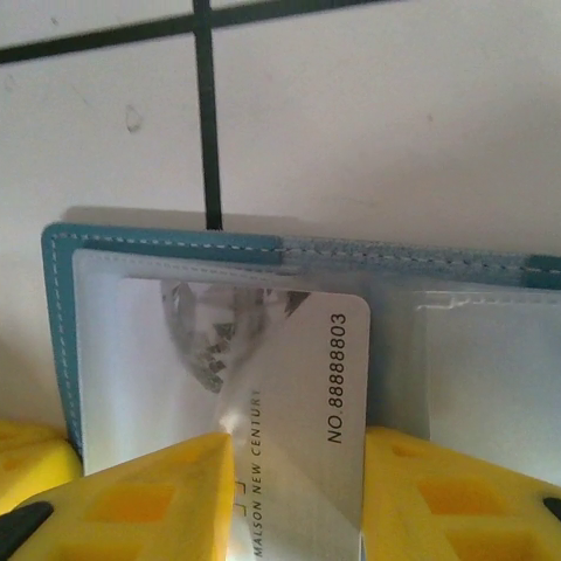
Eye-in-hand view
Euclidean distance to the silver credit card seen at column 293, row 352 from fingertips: 0.023 meters
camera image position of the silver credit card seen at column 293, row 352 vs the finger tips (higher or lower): higher
